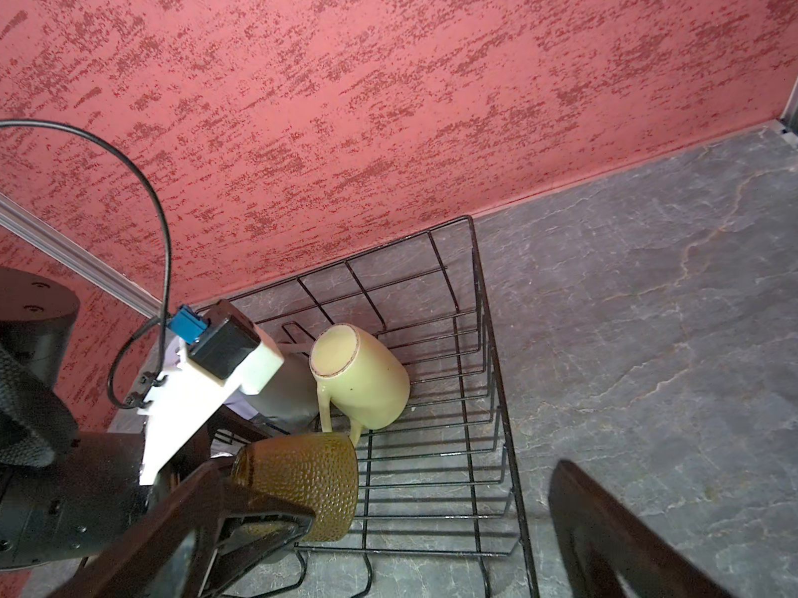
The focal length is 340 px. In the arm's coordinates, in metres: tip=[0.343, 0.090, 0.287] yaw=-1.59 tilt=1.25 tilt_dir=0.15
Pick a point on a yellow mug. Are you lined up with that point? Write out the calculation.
Yellow mug: at (361, 376)
Where the gripper would land if it went straight down: (537, 578)
Offset right in the picture ≈ -0.103 m
Offset up in the picture ≈ 0.136 m
Picture right, in the arm's axes = (cos(yaw), sin(yaw)) = (cos(-1.59), sin(-1.59)) = (-0.019, -1.000)
Picture up, in the arm's axes = (-sin(yaw), cos(yaw)) = (1.000, -0.019)
Move = offset right × picture right + offset up × picture up = -0.103 × (-0.019, -1.000) + 0.136 × (1.000, -0.019) = (0.138, 0.100) m
New position = tip + move = (0.343, 0.090) + (0.138, 0.100) = (0.481, 0.190) m
Length of the move = √(0.138² + 0.100²) = 0.170 m
Lined up (within 0.02 m)? 0.170 ≥ 0.02, so no
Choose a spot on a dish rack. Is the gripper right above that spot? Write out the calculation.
Dish rack: at (441, 495)
Where the gripper would land if it went straight down: (537, 578)
Offset right in the picture ≈ -0.073 m
Offset up in the picture ≈ 0.064 m
Picture right, in the arm's axes = (cos(yaw), sin(yaw)) = (cos(-1.59), sin(-1.59)) = (-0.019, -1.000)
Picture up, in the arm's axes = (-sin(yaw), cos(yaw)) = (1.000, -0.019)
Move = offset right × picture right + offset up × picture up = -0.073 × (-0.019, -1.000) + 0.064 × (1.000, -0.019) = (0.065, 0.072) m
New position = tip + move = (0.343, 0.090) + (0.065, 0.072) = (0.408, 0.162) m
Length of the move = √(0.065² + 0.072²) = 0.097 m
Lined up (within 0.02 m)? 0.097 ≥ 0.02, so no
